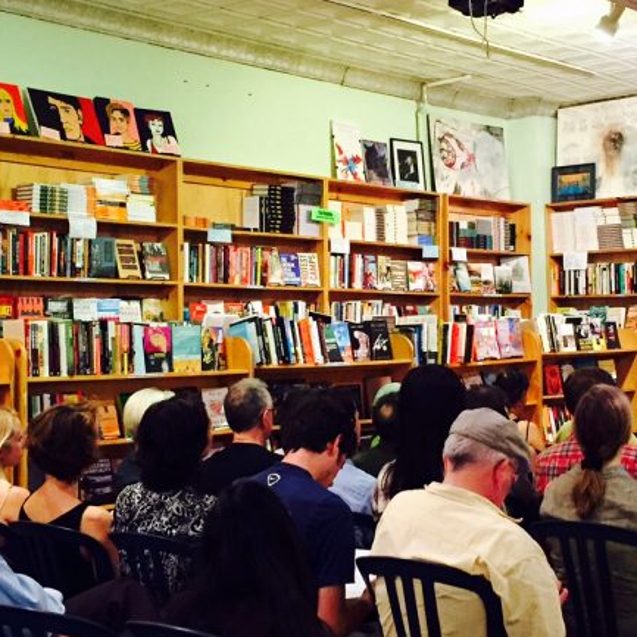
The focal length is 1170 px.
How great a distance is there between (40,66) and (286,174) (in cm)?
179

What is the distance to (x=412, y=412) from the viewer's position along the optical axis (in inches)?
145

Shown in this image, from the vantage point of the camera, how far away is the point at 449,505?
8.81 feet

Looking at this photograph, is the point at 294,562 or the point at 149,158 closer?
the point at 294,562

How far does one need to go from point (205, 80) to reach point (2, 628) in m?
5.81

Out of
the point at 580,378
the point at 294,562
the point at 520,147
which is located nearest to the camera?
the point at 294,562

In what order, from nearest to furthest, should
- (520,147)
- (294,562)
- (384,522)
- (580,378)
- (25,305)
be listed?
1. (294,562)
2. (384,522)
3. (580,378)
4. (25,305)
5. (520,147)

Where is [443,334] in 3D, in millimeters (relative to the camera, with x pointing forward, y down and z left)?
(8731, 121, -934)

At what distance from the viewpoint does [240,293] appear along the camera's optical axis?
26.0 feet

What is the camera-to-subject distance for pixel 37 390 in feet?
22.0

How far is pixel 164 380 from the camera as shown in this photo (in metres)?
7.35

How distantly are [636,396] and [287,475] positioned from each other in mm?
6829

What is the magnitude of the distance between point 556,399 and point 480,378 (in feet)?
3.42

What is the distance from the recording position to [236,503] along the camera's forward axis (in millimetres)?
2196

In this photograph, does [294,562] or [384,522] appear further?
[384,522]

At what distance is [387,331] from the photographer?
834 centimetres

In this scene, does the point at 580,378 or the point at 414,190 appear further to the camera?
the point at 414,190

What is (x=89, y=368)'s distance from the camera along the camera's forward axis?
6.75 meters

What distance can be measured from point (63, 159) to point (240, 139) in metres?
1.40

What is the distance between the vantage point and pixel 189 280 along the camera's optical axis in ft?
24.4

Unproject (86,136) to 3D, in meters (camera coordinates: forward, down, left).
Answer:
(6.99, -1.07, 1.36)

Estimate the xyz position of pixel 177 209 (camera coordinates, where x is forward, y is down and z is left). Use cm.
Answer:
(729, -67, 87)

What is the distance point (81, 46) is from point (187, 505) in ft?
15.0
